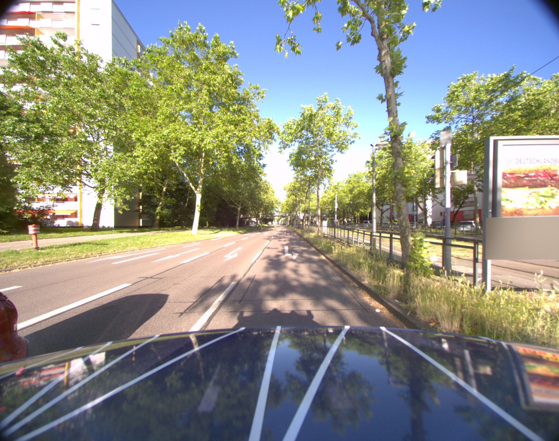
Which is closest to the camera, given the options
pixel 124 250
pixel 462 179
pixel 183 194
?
pixel 462 179

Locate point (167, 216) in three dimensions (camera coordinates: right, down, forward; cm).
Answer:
(-1993, -66, 3545)

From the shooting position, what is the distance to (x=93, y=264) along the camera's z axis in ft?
30.1

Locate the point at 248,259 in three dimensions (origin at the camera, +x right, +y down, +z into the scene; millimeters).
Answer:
(-1501, 1873, 9578)

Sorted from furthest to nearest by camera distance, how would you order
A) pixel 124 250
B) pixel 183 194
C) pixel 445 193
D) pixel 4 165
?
pixel 183 194
pixel 4 165
pixel 124 250
pixel 445 193

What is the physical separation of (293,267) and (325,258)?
173 centimetres

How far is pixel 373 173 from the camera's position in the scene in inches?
312

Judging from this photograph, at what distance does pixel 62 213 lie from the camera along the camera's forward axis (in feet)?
108

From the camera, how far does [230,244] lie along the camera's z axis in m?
17.0

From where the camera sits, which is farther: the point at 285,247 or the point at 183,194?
the point at 183,194

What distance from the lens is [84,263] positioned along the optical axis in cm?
942

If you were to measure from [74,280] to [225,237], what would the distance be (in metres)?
18.0

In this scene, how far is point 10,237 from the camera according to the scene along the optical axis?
44.5 feet

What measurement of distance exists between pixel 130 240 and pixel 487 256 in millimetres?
19281

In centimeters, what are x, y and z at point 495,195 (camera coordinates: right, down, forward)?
(336, -39, 318)

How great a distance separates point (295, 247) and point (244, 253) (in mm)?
3735

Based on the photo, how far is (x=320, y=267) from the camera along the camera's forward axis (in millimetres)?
7409

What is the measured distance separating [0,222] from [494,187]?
83.1ft

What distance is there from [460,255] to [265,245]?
1223 cm

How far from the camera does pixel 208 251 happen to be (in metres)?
12.7

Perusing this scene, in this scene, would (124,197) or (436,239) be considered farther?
(124,197)

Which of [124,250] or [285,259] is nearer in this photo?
[285,259]

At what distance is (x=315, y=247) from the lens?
39.3ft
